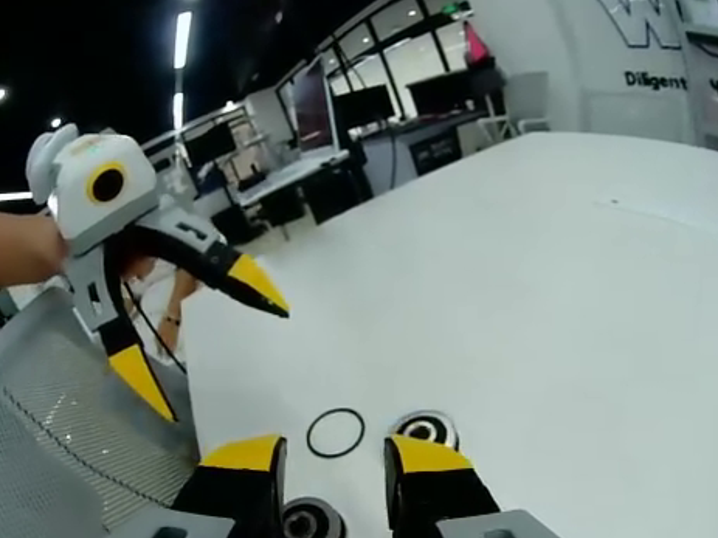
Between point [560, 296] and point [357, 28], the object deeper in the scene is point [357, 28].
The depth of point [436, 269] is 37.2cm.
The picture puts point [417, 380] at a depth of 23.5cm.
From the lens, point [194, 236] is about 20.1cm away.
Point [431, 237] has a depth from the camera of 44.8cm.
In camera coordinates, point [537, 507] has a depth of 12.0cm.
